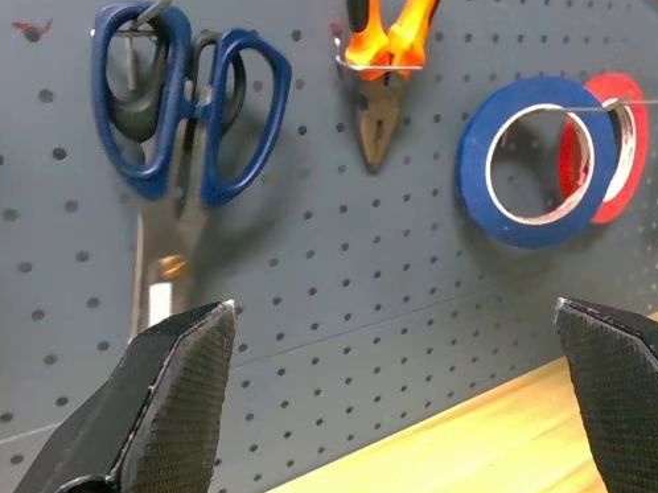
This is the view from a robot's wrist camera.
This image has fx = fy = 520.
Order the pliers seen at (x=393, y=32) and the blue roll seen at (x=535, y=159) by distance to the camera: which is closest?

the pliers

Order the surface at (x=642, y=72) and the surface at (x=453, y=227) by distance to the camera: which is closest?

the surface at (x=453, y=227)

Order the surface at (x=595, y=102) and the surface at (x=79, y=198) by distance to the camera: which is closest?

the surface at (x=79, y=198)

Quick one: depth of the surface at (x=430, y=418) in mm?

414mm

